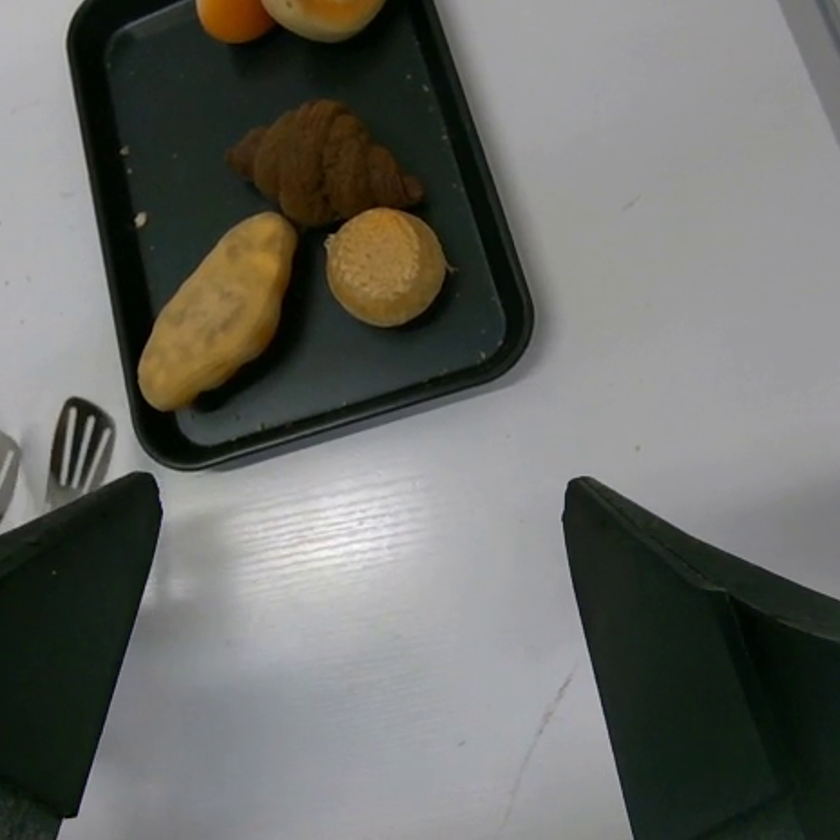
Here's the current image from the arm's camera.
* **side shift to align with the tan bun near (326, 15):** 32 mm to the left
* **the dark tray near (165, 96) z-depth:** 478 mm
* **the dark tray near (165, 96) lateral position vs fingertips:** 146 mm to the left
